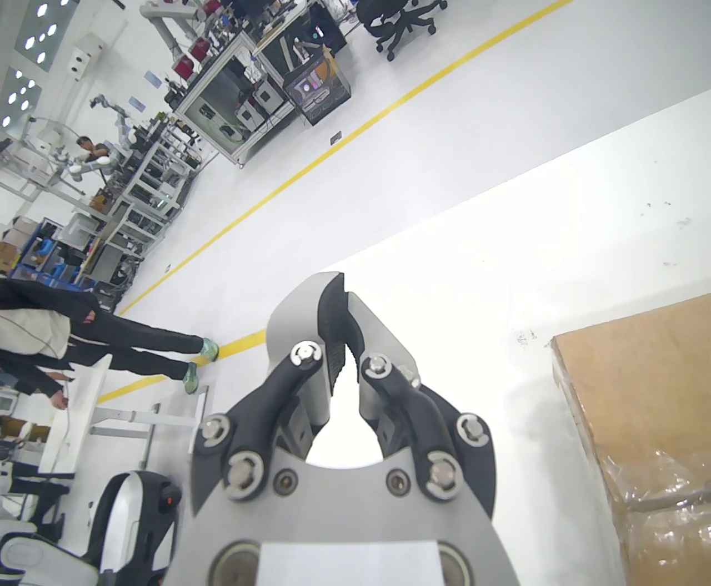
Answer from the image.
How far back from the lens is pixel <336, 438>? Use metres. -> About 0.464 m.
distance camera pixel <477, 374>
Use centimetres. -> About 37.8 cm.
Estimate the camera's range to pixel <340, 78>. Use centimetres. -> About 226.5 cm.
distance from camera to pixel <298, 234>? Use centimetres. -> About 190.9 cm.
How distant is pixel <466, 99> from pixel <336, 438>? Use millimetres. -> About 1864 mm.
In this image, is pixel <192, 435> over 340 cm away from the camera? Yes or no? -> No.
